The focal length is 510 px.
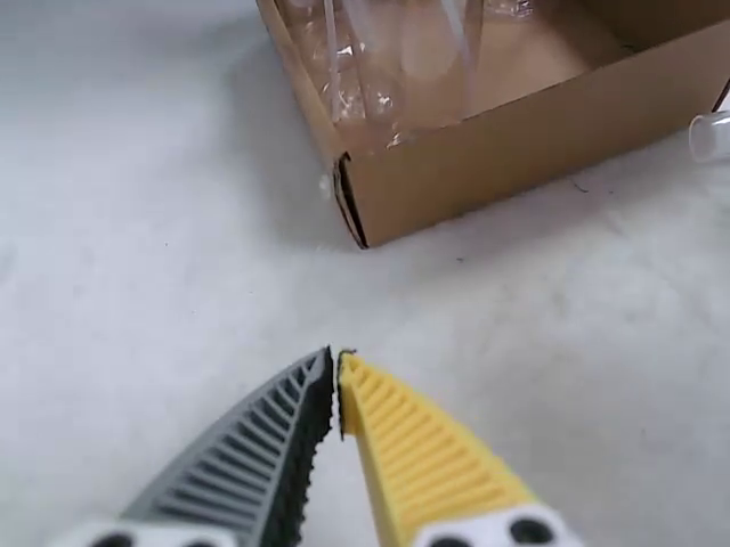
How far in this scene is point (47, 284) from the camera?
22.3cm

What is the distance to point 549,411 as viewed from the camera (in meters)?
0.166

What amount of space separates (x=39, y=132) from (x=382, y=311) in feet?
0.729

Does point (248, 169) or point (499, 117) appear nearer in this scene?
point (499, 117)

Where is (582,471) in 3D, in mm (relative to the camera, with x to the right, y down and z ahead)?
(65, 59, 156)

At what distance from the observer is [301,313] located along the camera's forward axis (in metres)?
0.197

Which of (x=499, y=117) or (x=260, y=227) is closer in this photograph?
(x=499, y=117)

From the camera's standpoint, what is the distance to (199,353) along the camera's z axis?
0.195m

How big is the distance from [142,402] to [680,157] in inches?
9.03

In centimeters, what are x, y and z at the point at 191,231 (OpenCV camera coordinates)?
(-7.7, -1.9, 22.7)

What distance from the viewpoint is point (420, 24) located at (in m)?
0.276

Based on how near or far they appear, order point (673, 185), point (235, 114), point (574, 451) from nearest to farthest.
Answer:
point (574, 451)
point (673, 185)
point (235, 114)

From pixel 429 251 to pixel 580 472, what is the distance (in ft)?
0.303

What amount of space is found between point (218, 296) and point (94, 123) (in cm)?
14.2

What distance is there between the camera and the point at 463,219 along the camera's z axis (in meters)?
0.208

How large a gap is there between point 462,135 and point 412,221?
0.137ft

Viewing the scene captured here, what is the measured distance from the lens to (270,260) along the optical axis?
0.696 feet

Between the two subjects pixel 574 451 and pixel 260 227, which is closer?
pixel 574 451

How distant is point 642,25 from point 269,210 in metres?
0.180

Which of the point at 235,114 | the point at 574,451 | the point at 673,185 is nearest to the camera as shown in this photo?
the point at 574,451

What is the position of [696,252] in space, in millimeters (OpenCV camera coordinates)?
(119, -8, 187)

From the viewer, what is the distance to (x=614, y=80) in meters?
0.178

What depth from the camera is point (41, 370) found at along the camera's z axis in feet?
0.660
